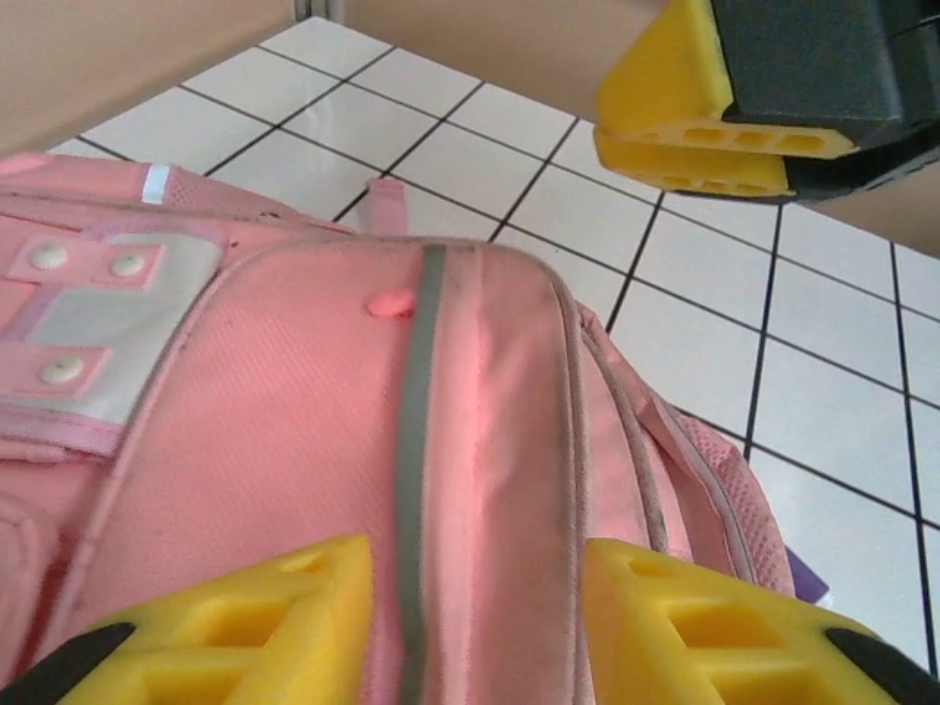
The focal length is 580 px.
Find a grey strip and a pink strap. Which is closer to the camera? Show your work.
Grey strip: pixel (419, 341), depth ≈ 20.8 cm
Pink strap: pixel (387, 204), depth ≈ 42.1 cm
Depths: 20.8 < 42.1
Closer to the camera: grey strip
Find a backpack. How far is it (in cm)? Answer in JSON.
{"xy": [200, 316], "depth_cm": 23.2}
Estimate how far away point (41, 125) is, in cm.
42.0
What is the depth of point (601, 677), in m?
0.08
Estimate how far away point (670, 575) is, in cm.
7.7
